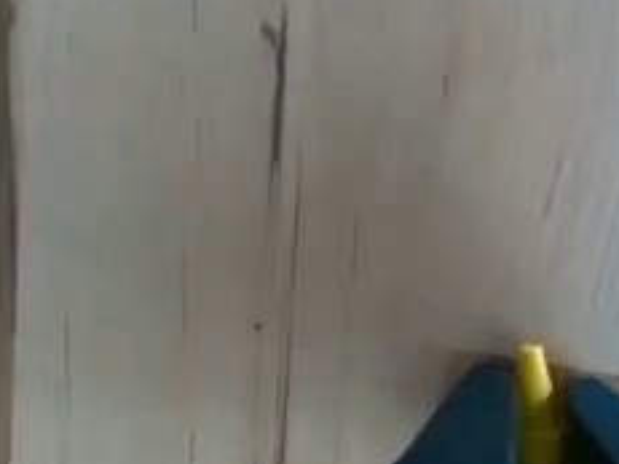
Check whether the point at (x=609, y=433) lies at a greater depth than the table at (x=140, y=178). No
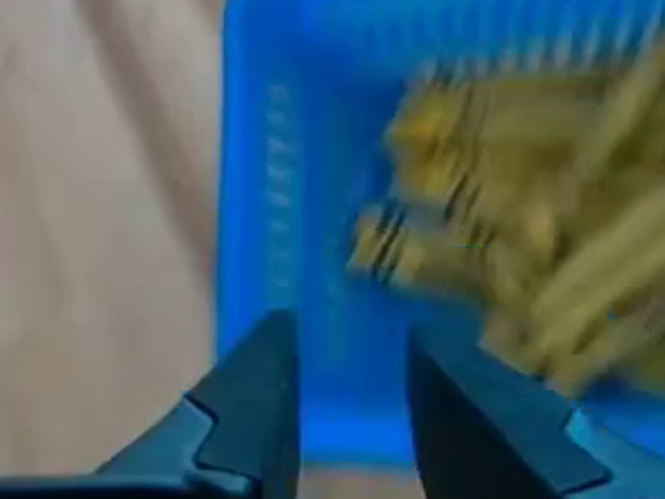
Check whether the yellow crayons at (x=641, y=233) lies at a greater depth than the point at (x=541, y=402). Yes
